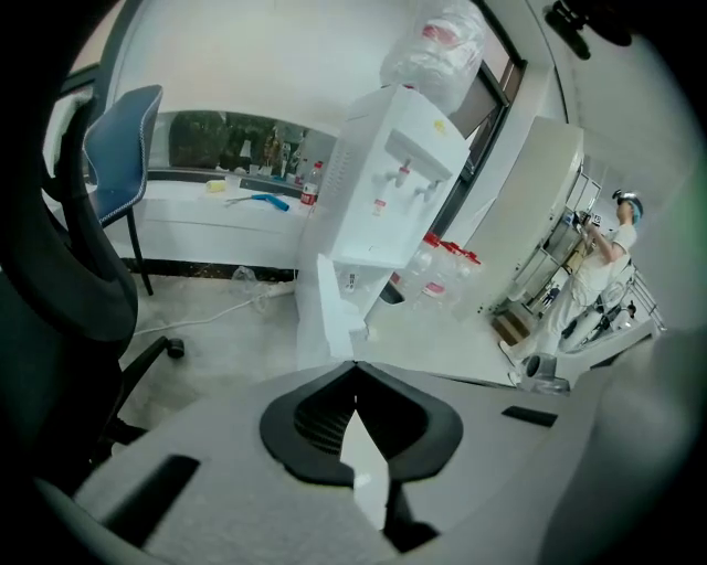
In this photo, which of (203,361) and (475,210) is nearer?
(203,361)

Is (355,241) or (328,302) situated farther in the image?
(355,241)

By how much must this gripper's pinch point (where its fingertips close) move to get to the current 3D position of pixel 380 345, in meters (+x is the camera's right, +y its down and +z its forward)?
(0.137, 0.280, 0.667)

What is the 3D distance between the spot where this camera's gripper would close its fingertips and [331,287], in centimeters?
26.0

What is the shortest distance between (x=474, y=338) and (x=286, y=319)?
139.6cm

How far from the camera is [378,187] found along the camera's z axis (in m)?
0.38

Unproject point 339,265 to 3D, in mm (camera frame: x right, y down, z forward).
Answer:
(-40, -46, 587)

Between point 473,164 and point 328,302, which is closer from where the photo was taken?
point 328,302

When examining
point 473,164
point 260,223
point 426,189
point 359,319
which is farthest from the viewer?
point 473,164

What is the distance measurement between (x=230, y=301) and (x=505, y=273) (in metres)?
1.68

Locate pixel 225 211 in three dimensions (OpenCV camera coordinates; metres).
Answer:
(-0.498, -0.268, 0.547)

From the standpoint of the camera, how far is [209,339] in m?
0.48

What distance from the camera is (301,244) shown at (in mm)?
740

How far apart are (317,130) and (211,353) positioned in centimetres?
115.6

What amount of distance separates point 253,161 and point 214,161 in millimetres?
227

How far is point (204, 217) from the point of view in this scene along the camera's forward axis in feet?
1.72

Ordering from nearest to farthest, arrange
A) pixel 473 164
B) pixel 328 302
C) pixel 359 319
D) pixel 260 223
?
pixel 328 302 < pixel 260 223 < pixel 359 319 < pixel 473 164

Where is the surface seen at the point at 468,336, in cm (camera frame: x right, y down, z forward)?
(93.8, 46.0, 112.5)

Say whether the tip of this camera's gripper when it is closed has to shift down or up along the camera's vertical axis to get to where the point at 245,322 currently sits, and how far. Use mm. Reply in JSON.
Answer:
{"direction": "down", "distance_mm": 128}

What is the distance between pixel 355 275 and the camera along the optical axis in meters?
0.71

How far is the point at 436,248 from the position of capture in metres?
0.85

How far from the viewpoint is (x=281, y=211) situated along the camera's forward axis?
0.64 metres

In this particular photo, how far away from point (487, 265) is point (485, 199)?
0.55 metres

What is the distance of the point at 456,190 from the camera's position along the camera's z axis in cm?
127.2

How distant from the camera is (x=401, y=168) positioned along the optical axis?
0.33m

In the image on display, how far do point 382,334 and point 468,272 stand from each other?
0.80m

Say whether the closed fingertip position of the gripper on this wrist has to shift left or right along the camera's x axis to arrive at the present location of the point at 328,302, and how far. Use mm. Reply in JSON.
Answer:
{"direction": "left", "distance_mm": 52}
